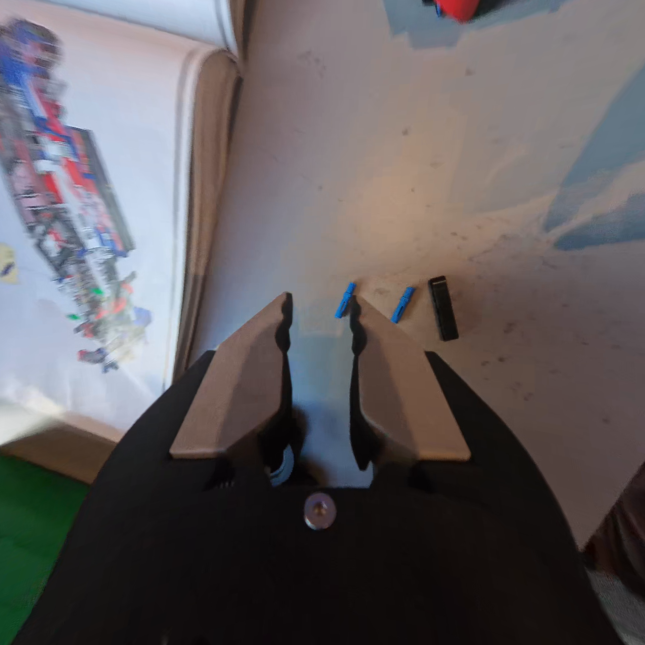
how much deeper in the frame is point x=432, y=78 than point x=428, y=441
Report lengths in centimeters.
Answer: roughly 8.7 cm
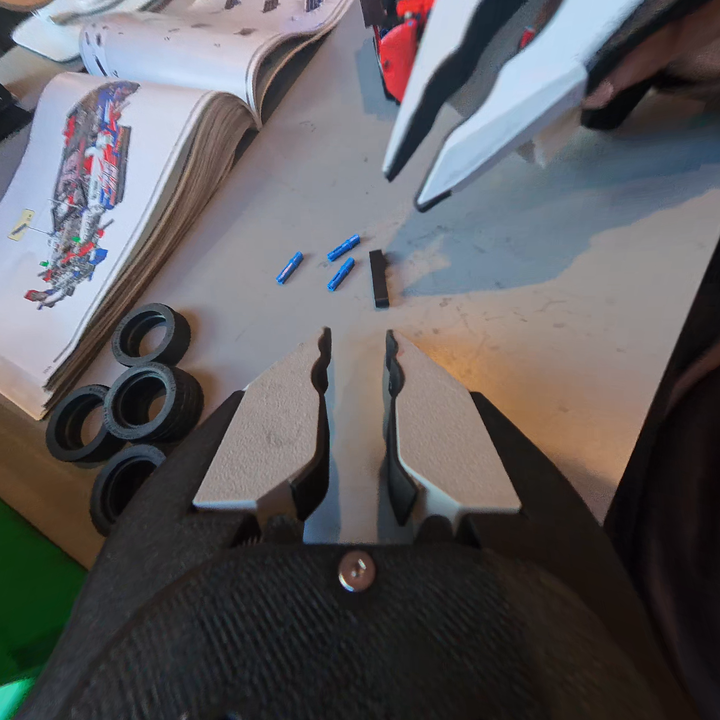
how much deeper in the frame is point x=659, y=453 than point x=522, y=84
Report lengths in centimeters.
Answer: roughly 8.4 cm
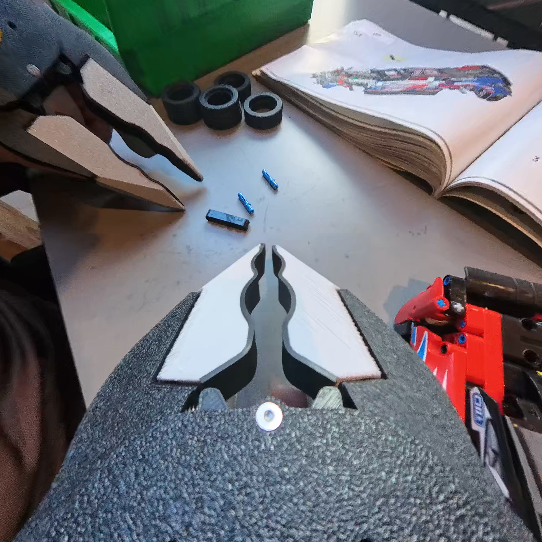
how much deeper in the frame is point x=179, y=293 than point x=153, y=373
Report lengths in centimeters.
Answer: roughly 11.4 cm
